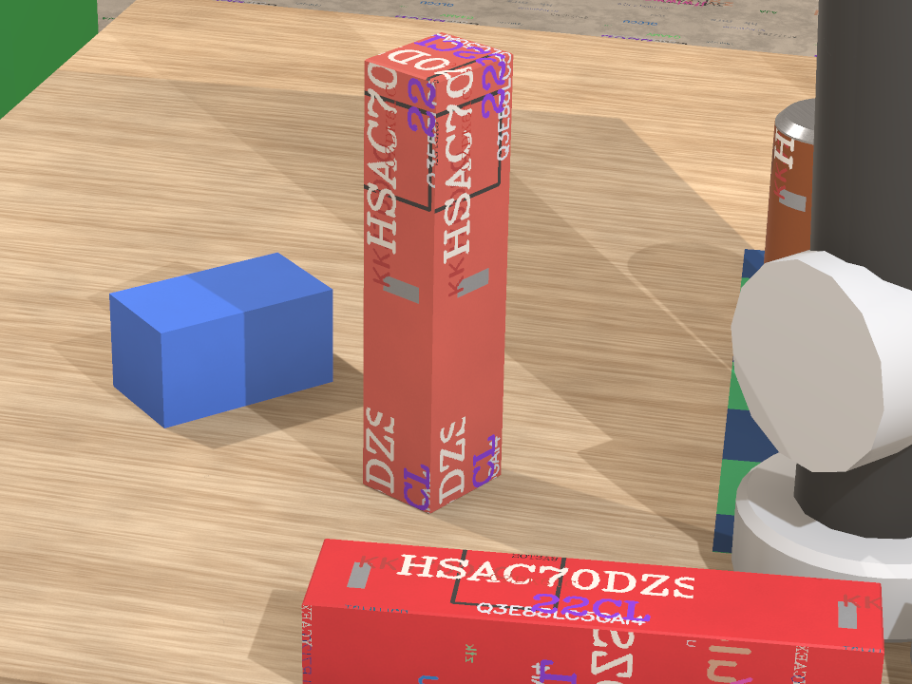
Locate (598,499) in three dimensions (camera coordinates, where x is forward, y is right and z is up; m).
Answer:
(1.081, 0.061, -0.067)

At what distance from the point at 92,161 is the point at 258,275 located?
0.922 feet

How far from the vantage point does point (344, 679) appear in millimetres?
944

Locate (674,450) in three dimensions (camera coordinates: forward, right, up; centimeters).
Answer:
(112.2, 9.6, -4.8)

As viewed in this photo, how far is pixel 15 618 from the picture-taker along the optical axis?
3.239 feet

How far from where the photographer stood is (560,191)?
1.390 m

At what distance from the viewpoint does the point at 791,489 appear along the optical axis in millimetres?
1019

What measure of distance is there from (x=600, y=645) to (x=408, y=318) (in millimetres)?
179

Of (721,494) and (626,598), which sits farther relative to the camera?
(721,494)

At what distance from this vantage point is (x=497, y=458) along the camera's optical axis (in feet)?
3.581

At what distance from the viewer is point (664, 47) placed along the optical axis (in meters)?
1.608

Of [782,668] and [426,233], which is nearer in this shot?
[782,668]

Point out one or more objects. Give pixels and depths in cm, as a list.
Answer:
- box (435, 267): 101.8 cm

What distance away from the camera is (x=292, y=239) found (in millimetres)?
1324

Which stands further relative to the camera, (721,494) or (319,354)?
(319,354)

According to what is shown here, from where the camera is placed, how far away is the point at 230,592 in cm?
100.8

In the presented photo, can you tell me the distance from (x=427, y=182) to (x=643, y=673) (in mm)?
214

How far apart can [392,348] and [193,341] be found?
4.61 inches
